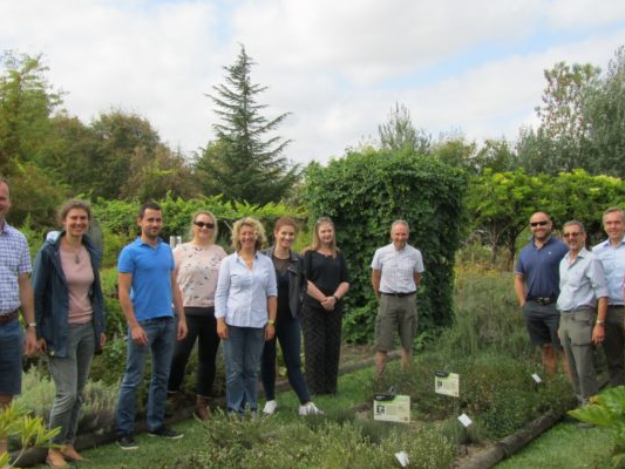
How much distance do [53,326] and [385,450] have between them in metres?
2.29

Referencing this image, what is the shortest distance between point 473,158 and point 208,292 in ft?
93.9

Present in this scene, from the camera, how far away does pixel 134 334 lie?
4.73 m

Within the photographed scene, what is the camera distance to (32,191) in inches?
750

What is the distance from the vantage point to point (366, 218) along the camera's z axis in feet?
29.6

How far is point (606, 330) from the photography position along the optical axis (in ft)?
19.5

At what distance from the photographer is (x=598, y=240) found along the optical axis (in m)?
12.0

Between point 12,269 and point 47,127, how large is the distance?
104 ft

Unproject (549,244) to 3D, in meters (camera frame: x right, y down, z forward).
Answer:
(2.32, 0.10, 6.30)

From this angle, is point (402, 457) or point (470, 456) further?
point (470, 456)

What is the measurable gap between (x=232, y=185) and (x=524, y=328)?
26088 millimetres

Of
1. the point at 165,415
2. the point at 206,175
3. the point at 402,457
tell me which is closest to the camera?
the point at 402,457

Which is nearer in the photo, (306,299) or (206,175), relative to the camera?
(306,299)

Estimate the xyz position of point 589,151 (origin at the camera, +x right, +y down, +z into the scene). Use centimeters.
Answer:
(915, -273, 2138)

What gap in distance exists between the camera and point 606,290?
5.68m

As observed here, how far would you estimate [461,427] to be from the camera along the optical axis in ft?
15.9

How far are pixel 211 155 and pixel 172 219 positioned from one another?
1850 cm

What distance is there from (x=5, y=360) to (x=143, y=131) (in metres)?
36.2

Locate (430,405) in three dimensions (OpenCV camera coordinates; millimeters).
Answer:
(1052, 1517, 5694)

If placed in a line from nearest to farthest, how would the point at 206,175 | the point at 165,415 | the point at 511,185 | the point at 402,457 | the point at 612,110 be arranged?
the point at 402,457 → the point at 165,415 → the point at 511,185 → the point at 612,110 → the point at 206,175

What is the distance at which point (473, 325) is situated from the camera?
7.88m

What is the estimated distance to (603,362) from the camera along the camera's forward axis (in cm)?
741
